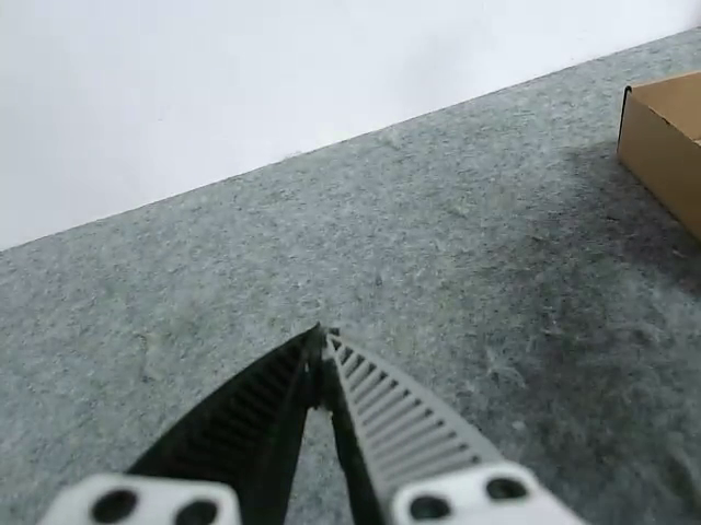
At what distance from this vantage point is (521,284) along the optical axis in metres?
0.270

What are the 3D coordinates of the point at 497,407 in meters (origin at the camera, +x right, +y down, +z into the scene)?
(0.065, 0.064, 0.218)

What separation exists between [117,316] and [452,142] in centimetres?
28.5

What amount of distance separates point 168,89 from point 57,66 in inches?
3.09

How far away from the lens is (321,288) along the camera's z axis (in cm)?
30.6

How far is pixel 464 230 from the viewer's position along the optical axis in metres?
0.318

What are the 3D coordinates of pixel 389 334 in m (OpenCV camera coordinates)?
(0.021, 0.038, 0.265)

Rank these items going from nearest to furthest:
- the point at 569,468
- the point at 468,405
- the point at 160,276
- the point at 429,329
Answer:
the point at 569,468 → the point at 468,405 → the point at 429,329 → the point at 160,276

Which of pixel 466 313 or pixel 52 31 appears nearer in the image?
pixel 466 313

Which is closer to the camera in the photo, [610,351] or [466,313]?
[610,351]

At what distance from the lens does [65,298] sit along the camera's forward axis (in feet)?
1.185

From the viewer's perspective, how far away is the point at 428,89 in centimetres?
44.8

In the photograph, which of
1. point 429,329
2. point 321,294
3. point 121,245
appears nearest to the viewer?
point 429,329

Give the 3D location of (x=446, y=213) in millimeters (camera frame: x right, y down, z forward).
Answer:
(65, -34, 335)

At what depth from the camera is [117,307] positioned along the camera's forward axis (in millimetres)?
337

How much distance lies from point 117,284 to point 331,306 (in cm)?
17.1

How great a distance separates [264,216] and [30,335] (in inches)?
7.10

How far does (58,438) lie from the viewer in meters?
0.261

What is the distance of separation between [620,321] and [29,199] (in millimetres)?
450

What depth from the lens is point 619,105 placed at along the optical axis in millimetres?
394

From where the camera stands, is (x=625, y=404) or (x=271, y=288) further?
(x=271, y=288)

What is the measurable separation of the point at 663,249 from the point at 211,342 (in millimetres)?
257

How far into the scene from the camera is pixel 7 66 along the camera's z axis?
14.24 inches
